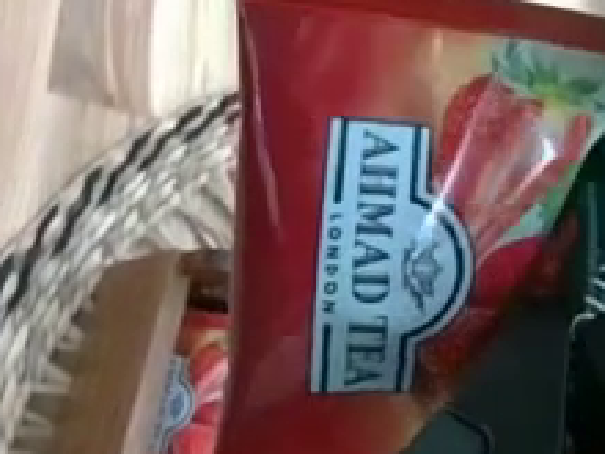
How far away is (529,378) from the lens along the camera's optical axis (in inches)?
3.16

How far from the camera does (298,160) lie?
98 millimetres

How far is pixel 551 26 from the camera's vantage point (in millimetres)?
96

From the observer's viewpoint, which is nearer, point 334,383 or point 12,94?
point 334,383

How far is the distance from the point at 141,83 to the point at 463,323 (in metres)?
0.278

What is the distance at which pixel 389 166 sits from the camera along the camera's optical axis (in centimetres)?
9.8

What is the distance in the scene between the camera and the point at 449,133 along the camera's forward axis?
0.097 m

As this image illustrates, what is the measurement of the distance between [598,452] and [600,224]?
2.7 centimetres

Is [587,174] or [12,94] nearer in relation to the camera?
[587,174]

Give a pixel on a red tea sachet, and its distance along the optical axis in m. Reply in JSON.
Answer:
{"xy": [394, 251], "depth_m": 0.099}

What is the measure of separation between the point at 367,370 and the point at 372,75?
3.3cm

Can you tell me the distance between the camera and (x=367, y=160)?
0.098 metres

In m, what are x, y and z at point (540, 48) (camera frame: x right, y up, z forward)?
(0.027, 0.020, 0.096)

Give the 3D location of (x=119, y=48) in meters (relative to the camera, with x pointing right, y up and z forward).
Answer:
(-0.067, 0.069, 0.356)

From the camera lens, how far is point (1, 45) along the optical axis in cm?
32.9

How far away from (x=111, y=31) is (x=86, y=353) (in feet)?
0.396

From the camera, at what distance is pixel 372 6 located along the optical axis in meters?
0.096
